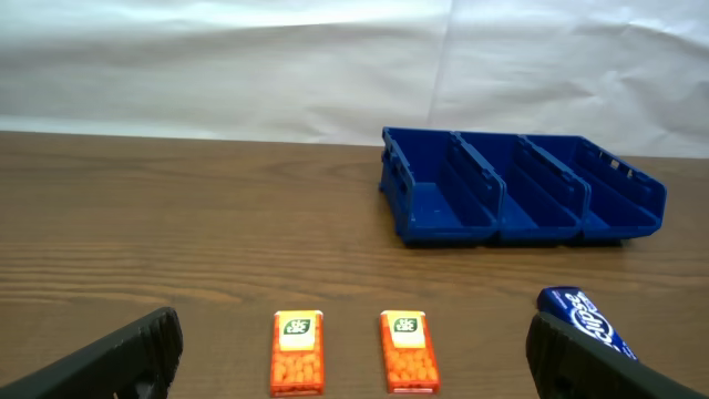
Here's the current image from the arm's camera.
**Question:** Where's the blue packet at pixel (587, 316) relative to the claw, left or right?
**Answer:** Right.

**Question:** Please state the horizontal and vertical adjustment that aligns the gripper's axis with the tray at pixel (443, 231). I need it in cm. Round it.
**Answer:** 8 cm right, then 12 cm down.

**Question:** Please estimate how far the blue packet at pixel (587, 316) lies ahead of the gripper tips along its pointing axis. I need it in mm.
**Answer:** 163 mm.

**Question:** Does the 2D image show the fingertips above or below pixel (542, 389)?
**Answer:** Above.

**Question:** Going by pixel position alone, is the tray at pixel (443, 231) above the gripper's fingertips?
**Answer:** Yes.

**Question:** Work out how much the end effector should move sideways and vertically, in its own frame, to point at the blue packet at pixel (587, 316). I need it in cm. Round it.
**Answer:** 19 cm right, then 14 cm down.

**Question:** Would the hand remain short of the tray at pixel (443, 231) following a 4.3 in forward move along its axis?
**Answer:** Yes.

